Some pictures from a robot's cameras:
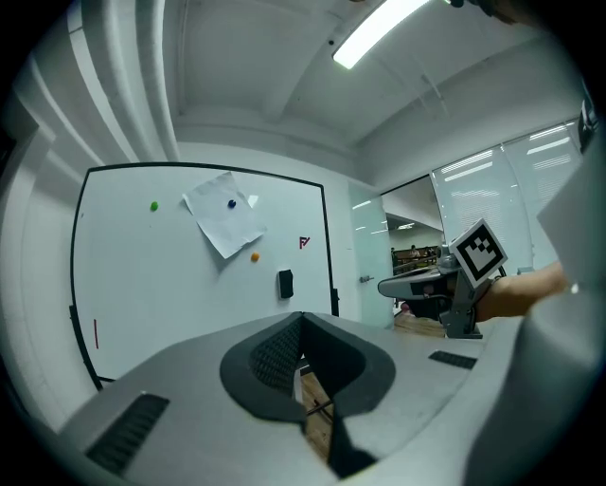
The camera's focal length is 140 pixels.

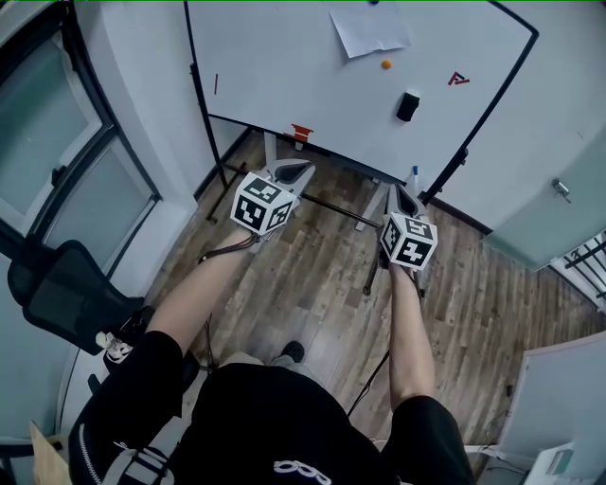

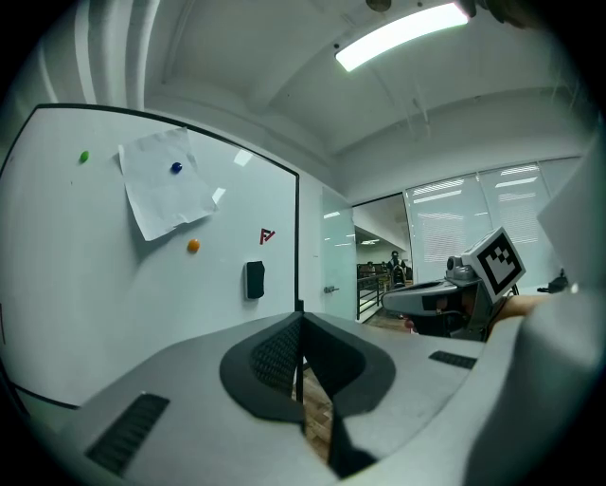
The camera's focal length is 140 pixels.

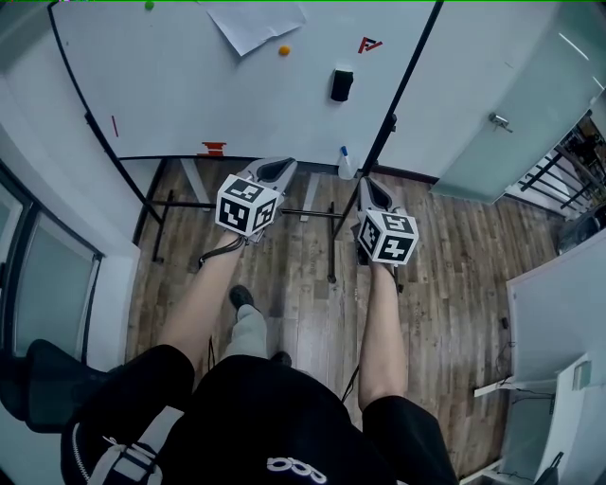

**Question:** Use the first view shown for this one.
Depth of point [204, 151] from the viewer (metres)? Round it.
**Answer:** 1.1 metres.

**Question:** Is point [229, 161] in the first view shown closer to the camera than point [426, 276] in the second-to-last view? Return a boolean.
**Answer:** True

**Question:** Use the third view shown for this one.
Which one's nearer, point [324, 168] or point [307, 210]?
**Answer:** Point [307, 210].

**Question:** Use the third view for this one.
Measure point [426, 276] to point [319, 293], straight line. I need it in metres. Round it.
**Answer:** 1.5 metres.

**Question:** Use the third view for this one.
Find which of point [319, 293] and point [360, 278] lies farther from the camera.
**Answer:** Point [360, 278].

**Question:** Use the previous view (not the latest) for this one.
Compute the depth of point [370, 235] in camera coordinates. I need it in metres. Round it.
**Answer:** 2.5 metres.

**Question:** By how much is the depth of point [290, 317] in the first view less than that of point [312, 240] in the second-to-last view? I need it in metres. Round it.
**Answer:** 1.6 metres.

